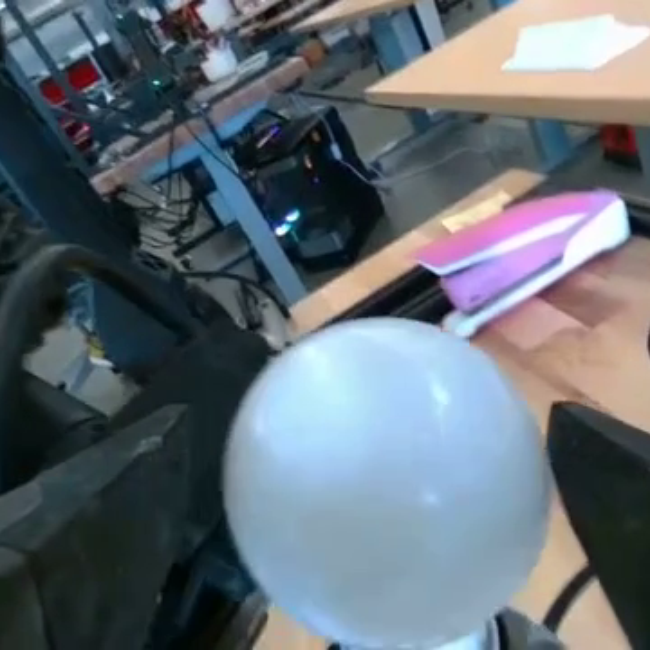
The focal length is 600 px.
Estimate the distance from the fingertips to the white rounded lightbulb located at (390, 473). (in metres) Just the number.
0.020
